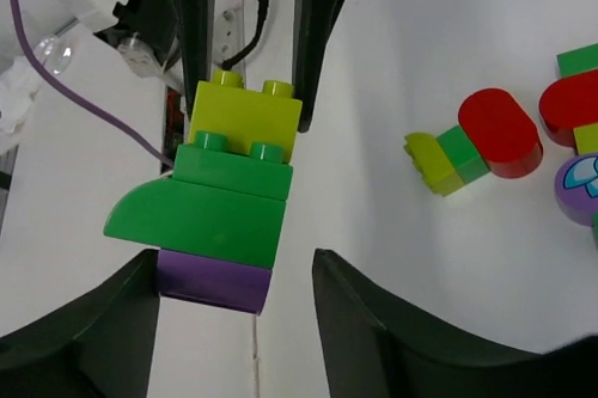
So how far away from us is the curved green brick at (x=171, y=214) in this picture, in centimetres?

roughly 12.7cm

Please report the distance between the lens and the purple brick at (x=190, y=277). Measure in centimetres.

roughly 13.1cm

Any idea how wide the curved green brick at (x=171, y=214) is, in centimetres?

roughly 1.9cm

Longest side of the curved green brick at (x=171, y=214) — how long, in centimetres?

roughly 4.4cm

what length is the purple brick at (x=190, y=277)
Measure in centimetres.

roughly 3.1cm

